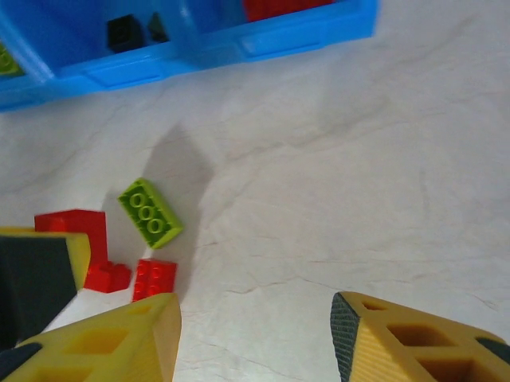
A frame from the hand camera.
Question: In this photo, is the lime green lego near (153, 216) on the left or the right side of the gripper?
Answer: left

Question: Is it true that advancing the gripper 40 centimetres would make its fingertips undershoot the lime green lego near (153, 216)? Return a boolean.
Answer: false

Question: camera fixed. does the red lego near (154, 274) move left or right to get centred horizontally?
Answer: right

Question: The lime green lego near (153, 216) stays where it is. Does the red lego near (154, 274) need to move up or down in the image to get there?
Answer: up

